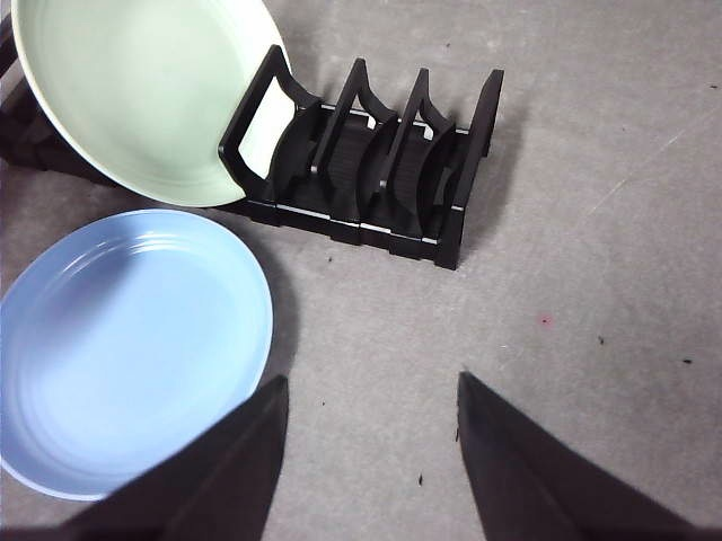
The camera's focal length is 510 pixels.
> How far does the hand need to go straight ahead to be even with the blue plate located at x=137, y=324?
Around 222 millimeters
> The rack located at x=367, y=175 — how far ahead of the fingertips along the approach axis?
Around 287 millimeters
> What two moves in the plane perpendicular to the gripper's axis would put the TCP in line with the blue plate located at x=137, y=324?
Left by 167 millimeters / down by 96 millimeters
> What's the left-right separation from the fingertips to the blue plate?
Left by 167 millimeters
